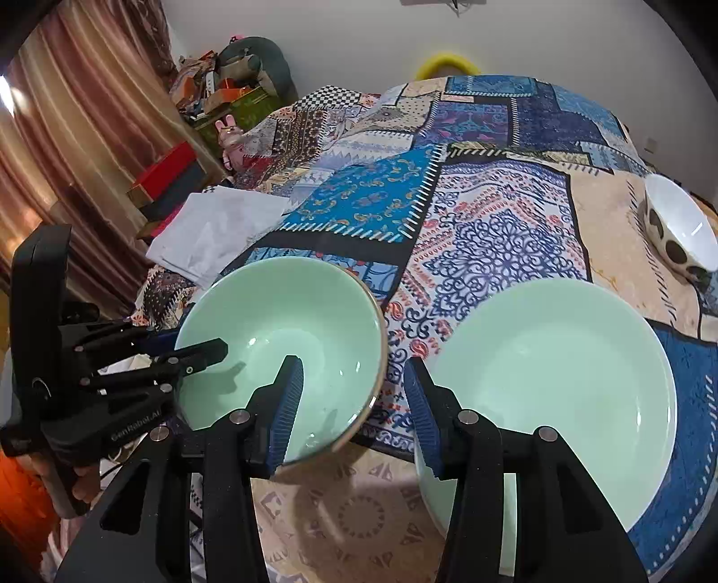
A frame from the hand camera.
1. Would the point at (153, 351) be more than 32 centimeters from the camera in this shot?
no
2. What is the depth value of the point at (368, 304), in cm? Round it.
17 centimeters
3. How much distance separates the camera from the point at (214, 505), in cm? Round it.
4 centimeters
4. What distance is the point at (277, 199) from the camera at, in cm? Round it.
60 centimeters
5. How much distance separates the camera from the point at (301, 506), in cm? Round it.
14 centimeters
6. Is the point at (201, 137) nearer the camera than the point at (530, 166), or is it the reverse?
the point at (530, 166)
